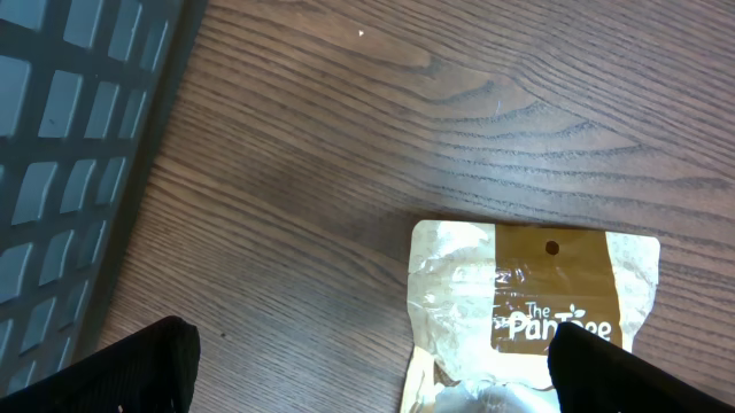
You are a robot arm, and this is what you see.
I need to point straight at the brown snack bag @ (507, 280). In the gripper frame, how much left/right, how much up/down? Right: 0.071 meters; down: 0.044 meters.
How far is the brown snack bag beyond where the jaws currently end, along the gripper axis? 0.082 meters.
